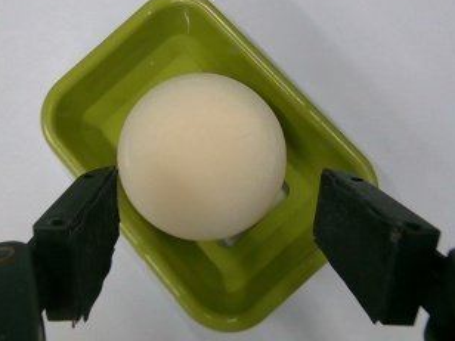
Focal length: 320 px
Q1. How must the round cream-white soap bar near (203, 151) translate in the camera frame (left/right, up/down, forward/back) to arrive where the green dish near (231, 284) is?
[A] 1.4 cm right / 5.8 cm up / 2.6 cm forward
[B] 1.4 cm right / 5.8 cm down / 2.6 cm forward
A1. [B]

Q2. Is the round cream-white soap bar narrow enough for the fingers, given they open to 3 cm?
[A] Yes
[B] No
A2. [B]

